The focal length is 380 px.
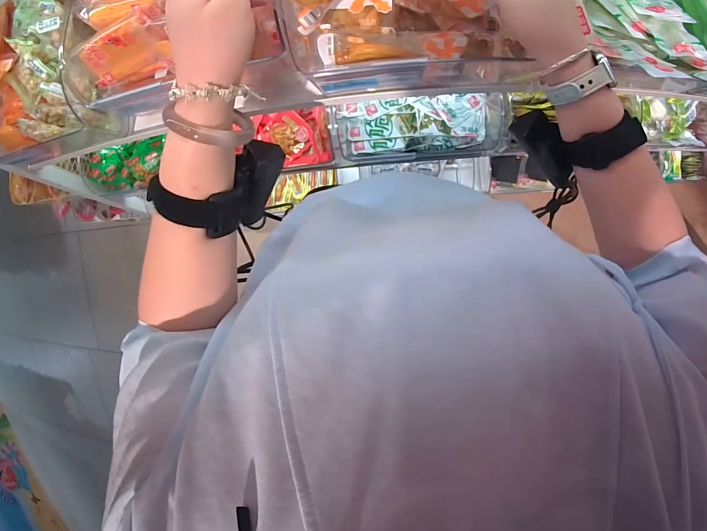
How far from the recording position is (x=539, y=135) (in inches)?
10.34

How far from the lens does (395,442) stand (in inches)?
6.36

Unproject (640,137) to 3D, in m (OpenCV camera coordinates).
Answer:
(0.209, -0.087, 0.209)

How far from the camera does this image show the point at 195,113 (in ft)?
0.66

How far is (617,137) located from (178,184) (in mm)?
307

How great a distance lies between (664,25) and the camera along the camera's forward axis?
0.26 m

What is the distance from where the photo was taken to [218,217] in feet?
0.83

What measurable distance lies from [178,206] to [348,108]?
0.42 m

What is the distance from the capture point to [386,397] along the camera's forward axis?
0.17 metres

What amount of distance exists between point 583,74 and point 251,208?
27.0 centimetres

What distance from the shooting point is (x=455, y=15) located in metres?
0.30

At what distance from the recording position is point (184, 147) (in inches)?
8.53

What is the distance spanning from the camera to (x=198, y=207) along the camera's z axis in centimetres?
24.1

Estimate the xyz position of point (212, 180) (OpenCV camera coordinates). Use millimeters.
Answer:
(-92, -54, 234)

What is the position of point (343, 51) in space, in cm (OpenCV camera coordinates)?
(-1.0, -18.5, 29.7)

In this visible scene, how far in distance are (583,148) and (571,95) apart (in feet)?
0.15
